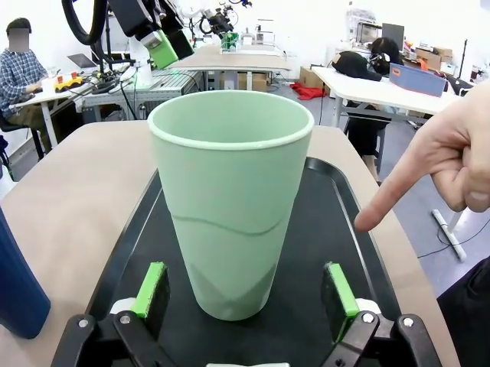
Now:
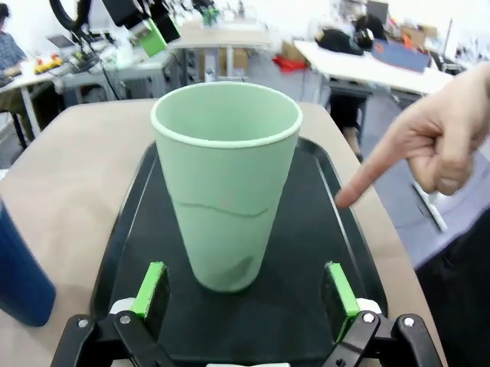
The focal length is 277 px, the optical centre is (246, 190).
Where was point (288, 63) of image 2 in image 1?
[306, 91]
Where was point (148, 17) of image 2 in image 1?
[159, 28]
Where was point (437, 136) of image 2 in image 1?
[463, 147]
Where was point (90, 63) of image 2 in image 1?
[111, 84]
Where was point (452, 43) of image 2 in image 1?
[468, 66]
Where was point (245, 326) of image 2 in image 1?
[248, 357]
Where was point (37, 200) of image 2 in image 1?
[42, 213]
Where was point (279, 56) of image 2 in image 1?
[298, 82]
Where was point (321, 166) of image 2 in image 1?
[338, 189]
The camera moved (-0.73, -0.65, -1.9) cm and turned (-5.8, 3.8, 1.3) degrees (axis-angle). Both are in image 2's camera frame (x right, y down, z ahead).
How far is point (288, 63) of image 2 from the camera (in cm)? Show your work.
Same point in image 1: (306, 91)
Lens distortion: too large to triangulate
Estimated depth ~ 370.0 cm
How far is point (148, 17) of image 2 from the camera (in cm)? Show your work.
Same point in image 1: (159, 28)
Lens distortion: too large to triangulate
Estimated depth ~ 22.7 cm
